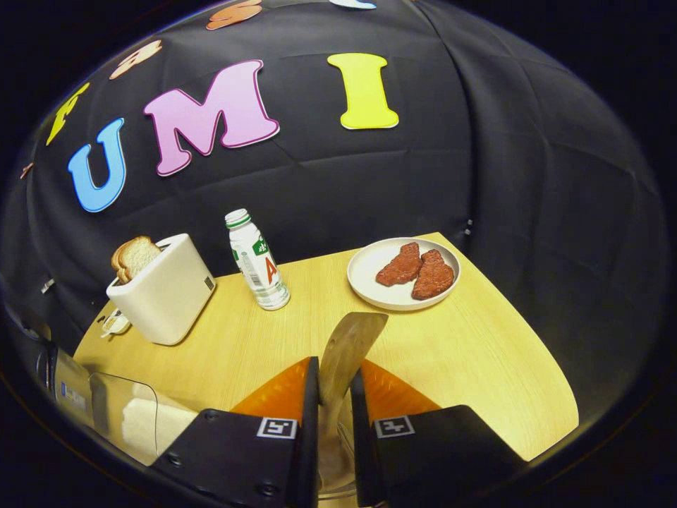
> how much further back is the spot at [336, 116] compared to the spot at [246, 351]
Approximately 18.1 centimeters
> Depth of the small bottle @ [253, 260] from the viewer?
Approximately 34.3 centimeters
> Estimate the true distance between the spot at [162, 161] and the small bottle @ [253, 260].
Approximately 47.7 centimeters
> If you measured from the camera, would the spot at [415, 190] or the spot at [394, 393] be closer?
The spot at [394, 393]
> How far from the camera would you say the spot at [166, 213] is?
Approximately 51.2 centimeters
